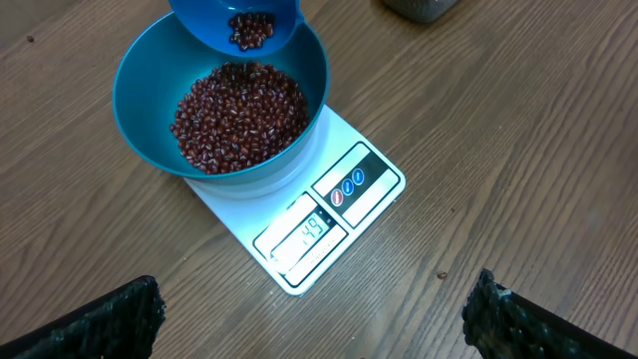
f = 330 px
Find the left/right offset of the scoop seen at column 204, row 15 relative to the tips of the gripper. A rough figure will do. -> 100 millimeters to the left
how should the end effector move to reach the bowl seen at column 169, row 59, relative to itself
A rough figure will do. -> 137 millimeters to the left; 42 millimeters up; 239 millimeters forward
In a straight line, how far is the scale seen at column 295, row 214 from the fingertips? A rough figure will do. -> ~199 millimeters
